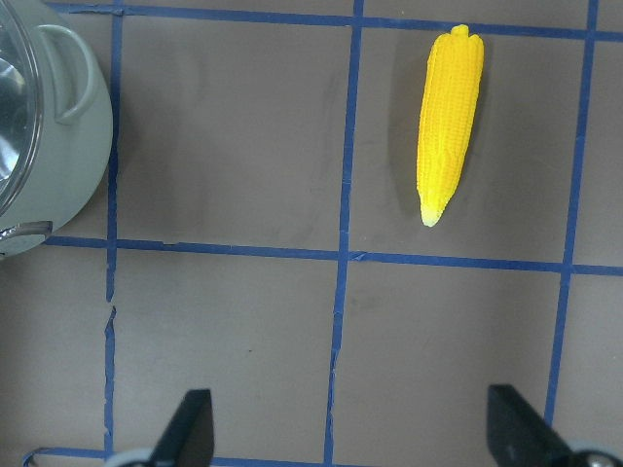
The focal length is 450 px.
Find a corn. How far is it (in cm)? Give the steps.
Position in the image: (458, 53)
Opposite edges: (428, 226), (461, 24)
Size in the image = √((461 - 428)² + (226 - 24)²) = 205 px
Real size ≈ 18.9 cm
Distance from the camera = focal length × real size / size in the image = 450 × 18.9 / 205 = 41.5 cm
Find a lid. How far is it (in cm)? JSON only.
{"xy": [14, 92], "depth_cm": 41.6}
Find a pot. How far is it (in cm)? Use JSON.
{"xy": [54, 99], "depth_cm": 33.8}
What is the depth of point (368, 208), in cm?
46.7
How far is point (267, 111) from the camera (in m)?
0.458
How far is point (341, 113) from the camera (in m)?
0.457
